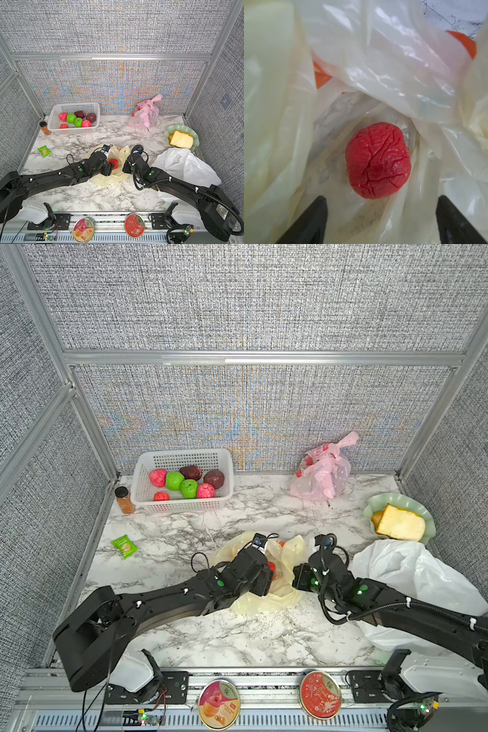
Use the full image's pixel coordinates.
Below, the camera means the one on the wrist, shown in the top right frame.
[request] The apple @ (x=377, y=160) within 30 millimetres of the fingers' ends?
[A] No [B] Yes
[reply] [A]
